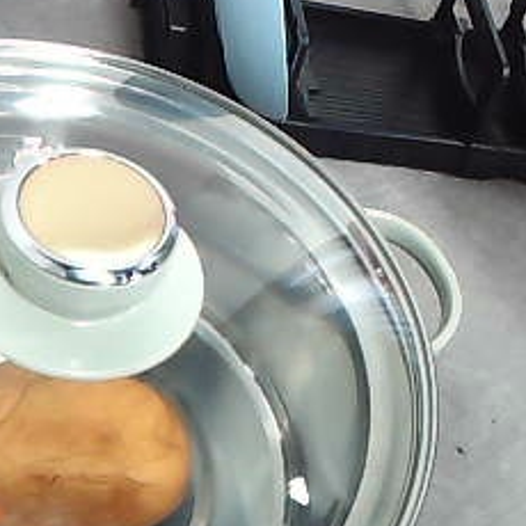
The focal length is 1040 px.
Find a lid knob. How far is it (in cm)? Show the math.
Pixel: (72, 273)
Endpoints: (21, 170), (122, 373)
Size in the image = √((122 − 21)² + (373 − 170)²) = 227 px
True size ≈ 6.1 cm
Distance = focal length × true size / size in the image = 1040 × 6.1 / 227 = 27.9 cm
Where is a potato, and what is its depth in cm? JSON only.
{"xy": [30, 456], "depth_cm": 33.6}
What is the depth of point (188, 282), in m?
0.300
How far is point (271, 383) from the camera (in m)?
0.429
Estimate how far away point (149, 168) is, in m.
0.399
